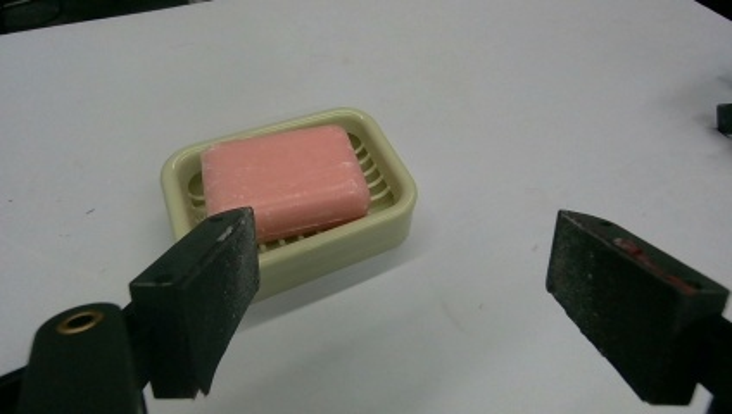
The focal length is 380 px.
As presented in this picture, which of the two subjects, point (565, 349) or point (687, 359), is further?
point (565, 349)

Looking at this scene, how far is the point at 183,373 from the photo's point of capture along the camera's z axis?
0.066 meters

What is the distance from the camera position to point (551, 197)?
24.8cm

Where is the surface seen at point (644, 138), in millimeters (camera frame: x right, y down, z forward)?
(218, -54, 290)

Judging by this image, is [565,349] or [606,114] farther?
[606,114]

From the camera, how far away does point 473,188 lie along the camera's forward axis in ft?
0.806

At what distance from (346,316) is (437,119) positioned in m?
0.161

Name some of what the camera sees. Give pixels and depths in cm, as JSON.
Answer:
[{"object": "dish", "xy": [380, 221], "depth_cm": 18.8}]

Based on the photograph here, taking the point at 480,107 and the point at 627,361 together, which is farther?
the point at 480,107

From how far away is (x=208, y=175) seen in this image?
0.177m

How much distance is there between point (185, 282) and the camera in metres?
0.064

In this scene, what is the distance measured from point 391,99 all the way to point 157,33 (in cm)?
19.8

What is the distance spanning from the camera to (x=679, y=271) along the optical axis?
66 mm

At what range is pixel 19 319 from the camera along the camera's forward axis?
17.7 centimetres

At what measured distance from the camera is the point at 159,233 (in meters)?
0.207

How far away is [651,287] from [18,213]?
11.05 inches

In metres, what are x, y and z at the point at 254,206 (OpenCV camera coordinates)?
(-0.051, -0.001, 0.171)

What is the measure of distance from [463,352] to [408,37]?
0.882ft
